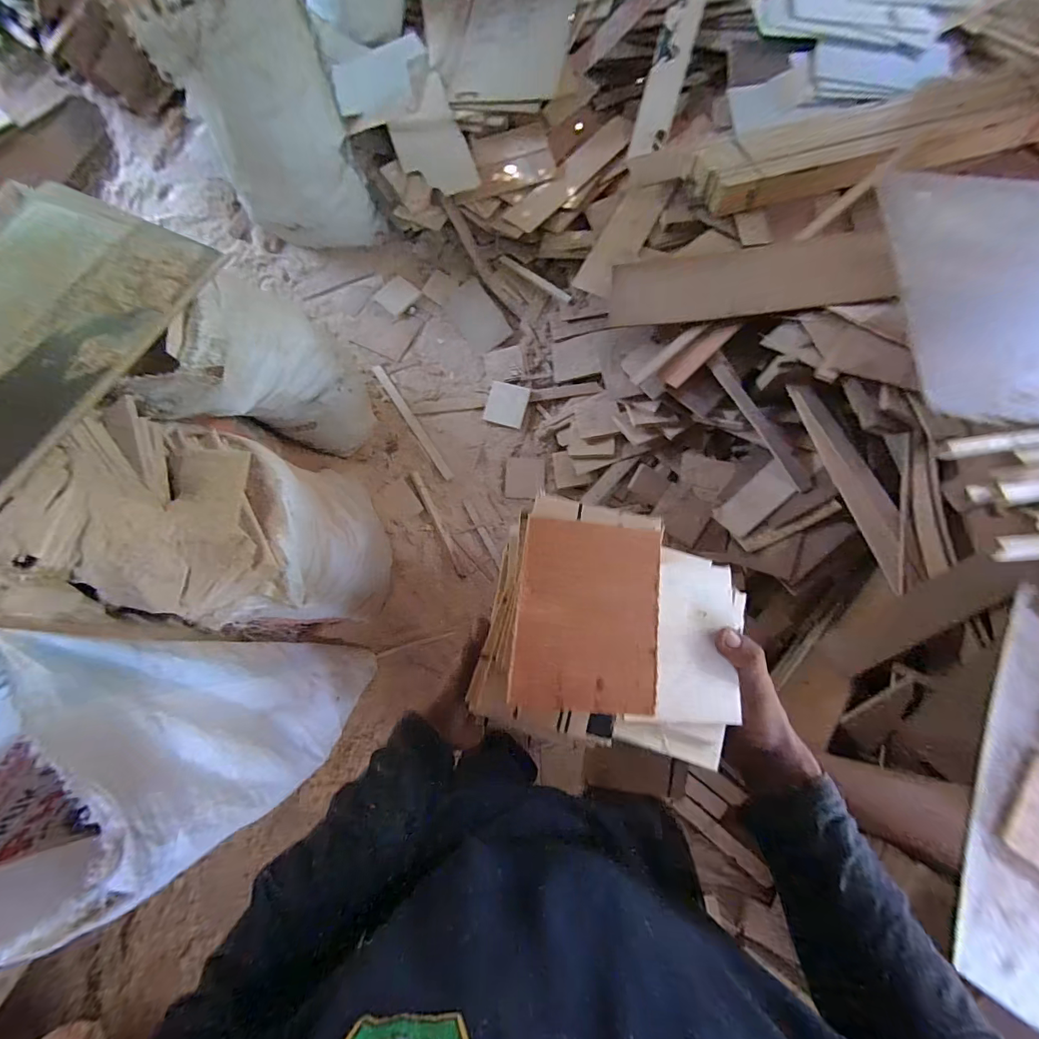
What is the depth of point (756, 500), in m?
1.120
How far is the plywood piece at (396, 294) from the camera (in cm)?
156.5
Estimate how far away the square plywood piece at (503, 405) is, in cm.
143.7
